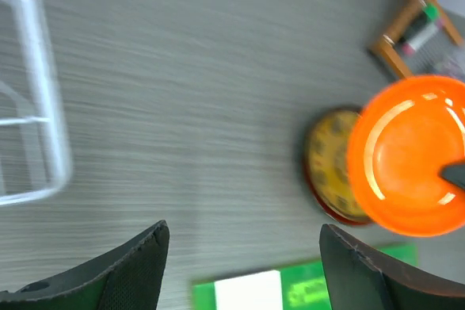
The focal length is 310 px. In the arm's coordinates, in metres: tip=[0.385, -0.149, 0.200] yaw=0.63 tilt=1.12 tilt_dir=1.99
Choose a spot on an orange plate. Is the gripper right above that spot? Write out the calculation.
Orange plate: pixel (428, 122)
Going straight down, the gripper lands at: (176, 243)
Gap right in the picture ≈ 0.205 m
Gap up in the picture ≈ 0.109 m
Picture right, in the arm's axes = (cos(yaw), sin(yaw)) = (cos(0.63), sin(0.63)) = (0.808, 0.589)
Picture up, in the arm's axes = (-sin(yaw), cos(yaw)) = (-0.589, 0.808)
Move = gap right × picture right + gap up × picture up = 0.205 × (0.808, 0.589) + 0.109 × (-0.589, 0.808) = (0.101, 0.209) m
Target = tip + move = (0.385, -0.149) + (0.101, 0.209) = (0.486, 0.060) m
Distance to move = √(0.101² + 0.209²) = 0.232 m
Lined up (within 0.02 m)? 0.232 ≥ 0.02, so no
